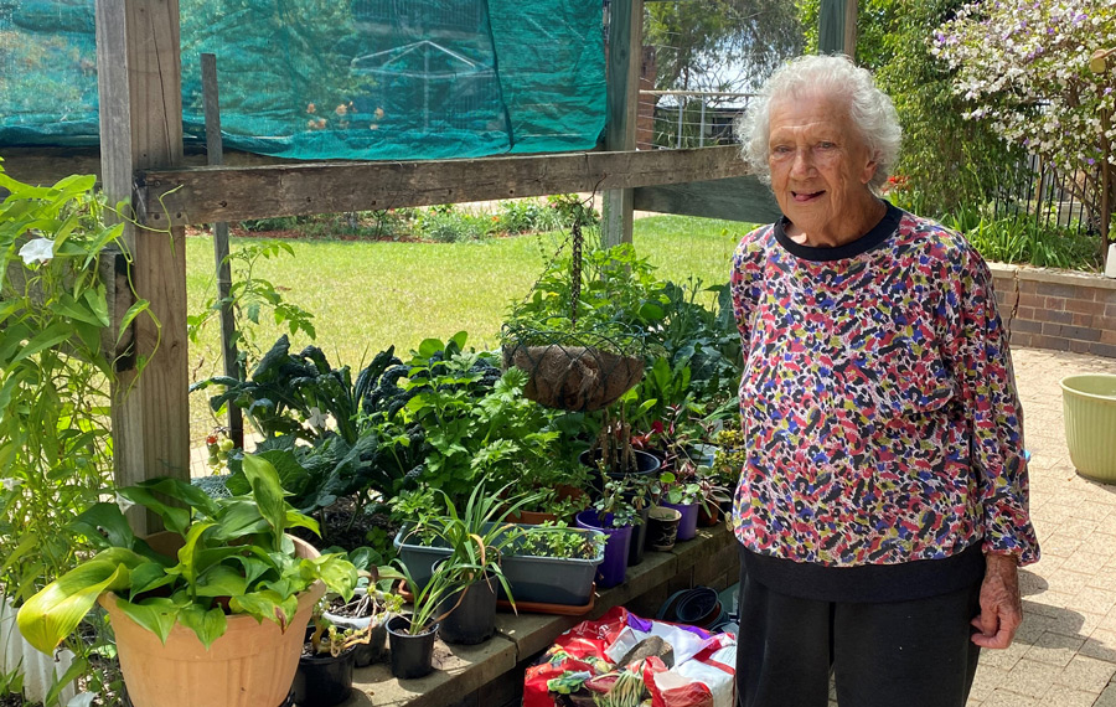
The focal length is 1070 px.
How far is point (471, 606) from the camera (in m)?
2.697
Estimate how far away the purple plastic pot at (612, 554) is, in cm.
309.4
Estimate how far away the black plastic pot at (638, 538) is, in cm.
326.3
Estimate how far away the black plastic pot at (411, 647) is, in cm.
255.3
